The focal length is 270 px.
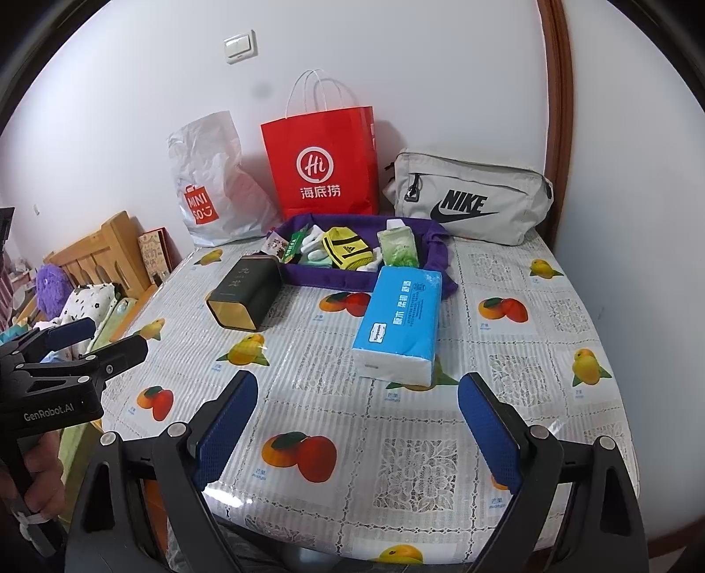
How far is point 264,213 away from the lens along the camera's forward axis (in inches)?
24.23

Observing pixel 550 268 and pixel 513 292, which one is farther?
pixel 550 268

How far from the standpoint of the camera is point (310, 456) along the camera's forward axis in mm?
249

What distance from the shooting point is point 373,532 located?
182 mm

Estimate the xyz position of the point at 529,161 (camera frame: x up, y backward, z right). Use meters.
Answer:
(0.375, -0.554, 0.464)

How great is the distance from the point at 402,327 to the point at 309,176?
42.6 cm

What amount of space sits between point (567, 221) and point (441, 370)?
23.36 inches

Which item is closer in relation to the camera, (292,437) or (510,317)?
(292,437)

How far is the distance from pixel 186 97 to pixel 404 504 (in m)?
1.011

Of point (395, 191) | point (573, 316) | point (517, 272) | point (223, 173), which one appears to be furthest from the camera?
point (395, 191)

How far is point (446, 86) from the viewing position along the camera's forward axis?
475 millimetres

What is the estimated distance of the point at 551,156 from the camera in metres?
0.505

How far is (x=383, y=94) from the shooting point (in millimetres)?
513

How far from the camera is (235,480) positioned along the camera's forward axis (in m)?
0.225

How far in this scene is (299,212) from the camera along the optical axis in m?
0.623

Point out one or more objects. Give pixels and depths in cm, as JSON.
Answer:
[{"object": "blue tissue pack", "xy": [403, 321], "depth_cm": 30.4}, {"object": "dark tea tin", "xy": [247, 292], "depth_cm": 37.3}, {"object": "purple fabric bin", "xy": [326, 278], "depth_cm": 44.3}]

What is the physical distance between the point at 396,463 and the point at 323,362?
6.29 inches

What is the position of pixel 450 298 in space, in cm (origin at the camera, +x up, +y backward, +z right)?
(0.2, -40.7, 14.4)
